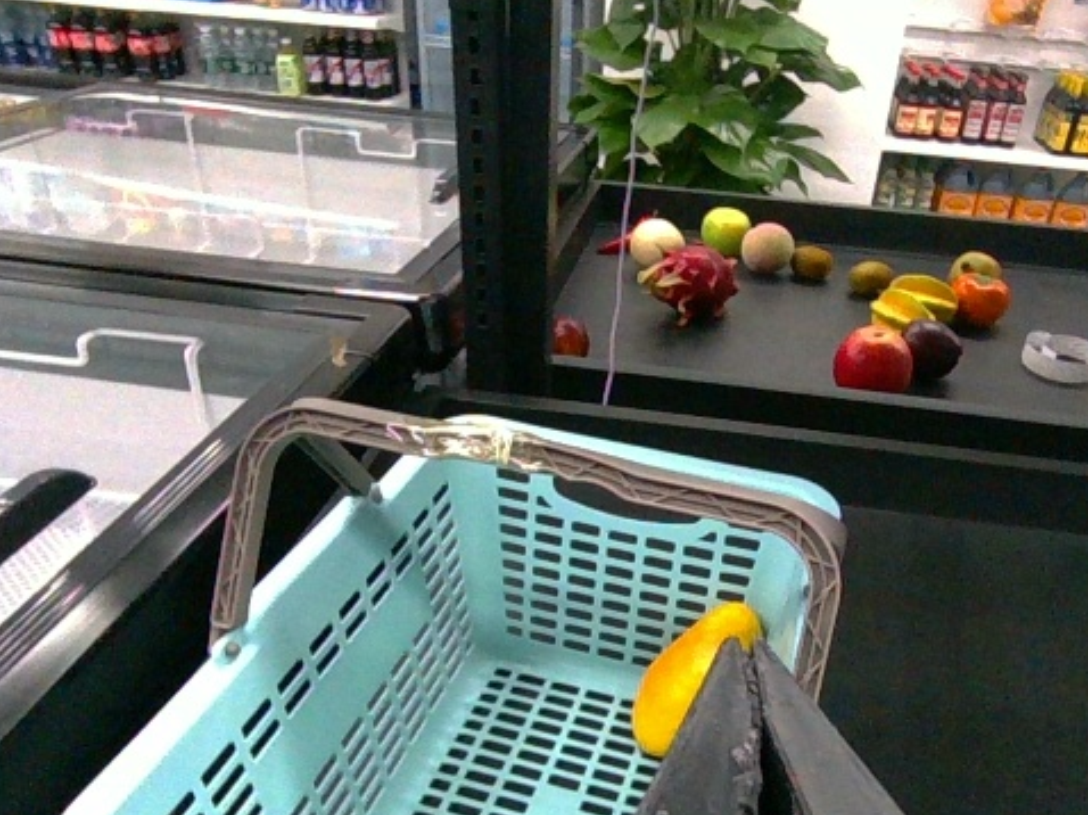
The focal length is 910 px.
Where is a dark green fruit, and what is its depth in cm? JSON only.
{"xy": [934, 344], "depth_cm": 115.4}
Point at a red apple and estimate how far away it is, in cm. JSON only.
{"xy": [872, 356], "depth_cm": 111.1}
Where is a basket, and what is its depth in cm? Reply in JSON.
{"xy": [367, 813], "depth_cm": 57.1}
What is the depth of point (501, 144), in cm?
81.0
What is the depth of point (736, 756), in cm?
7.7
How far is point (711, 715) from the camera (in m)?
0.082
